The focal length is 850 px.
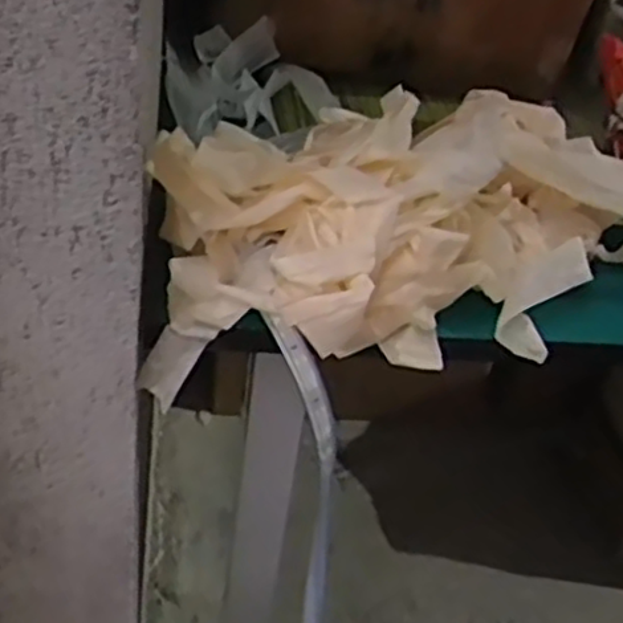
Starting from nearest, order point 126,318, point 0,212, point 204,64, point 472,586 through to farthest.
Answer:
point 0,212 < point 126,318 < point 204,64 < point 472,586

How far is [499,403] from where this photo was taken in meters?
1.333

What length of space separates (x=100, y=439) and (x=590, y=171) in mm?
315

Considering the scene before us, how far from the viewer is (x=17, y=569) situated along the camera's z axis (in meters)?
0.531

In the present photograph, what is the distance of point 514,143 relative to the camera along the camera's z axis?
47.4 centimetres

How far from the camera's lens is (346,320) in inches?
16.52

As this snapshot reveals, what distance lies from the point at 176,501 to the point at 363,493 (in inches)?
11.06

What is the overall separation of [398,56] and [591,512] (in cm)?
87.1

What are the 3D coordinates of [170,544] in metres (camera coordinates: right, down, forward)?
(-0.196, 0.319, 1.195)

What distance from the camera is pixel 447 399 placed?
1.392 m

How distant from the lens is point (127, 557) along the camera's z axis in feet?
1.763

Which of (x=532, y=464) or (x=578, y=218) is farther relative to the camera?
(x=532, y=464)

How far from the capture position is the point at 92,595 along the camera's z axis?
0.557 metres

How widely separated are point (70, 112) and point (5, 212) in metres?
0.059

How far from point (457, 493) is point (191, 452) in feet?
1.493

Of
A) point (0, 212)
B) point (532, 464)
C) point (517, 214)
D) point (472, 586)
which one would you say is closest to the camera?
point (0, 212)

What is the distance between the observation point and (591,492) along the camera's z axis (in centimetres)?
129.2

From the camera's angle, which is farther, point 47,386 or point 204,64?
point 204,64

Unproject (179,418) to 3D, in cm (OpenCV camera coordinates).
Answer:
(-20.9, 16.7, 135.0)

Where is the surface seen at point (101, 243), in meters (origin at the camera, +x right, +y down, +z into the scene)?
(-0.098, -0.032, 0.388)

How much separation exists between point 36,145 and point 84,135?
0.021 m

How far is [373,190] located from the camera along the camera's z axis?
0.434 metres

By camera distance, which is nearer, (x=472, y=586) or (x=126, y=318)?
(x=126, y=318)
